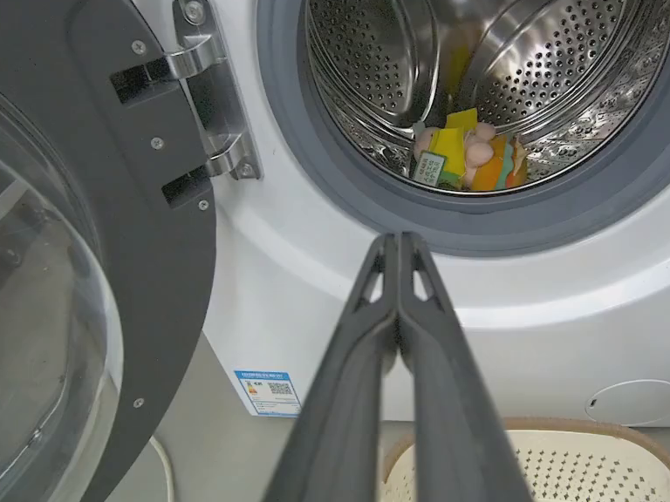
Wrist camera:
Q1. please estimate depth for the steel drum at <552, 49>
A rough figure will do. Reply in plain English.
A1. About 51 cm.

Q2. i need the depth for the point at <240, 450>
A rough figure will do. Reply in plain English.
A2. Maybe 64 cm.

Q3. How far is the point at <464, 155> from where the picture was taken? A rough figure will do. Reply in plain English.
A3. 54 cm.

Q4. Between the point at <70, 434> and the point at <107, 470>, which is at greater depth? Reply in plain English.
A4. I'd go with the point at <107, 470>.

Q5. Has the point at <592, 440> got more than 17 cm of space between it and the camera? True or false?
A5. true

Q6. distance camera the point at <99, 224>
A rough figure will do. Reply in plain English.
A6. Close to 28 cm.

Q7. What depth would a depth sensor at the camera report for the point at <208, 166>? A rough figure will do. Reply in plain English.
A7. Close to 33 cm.

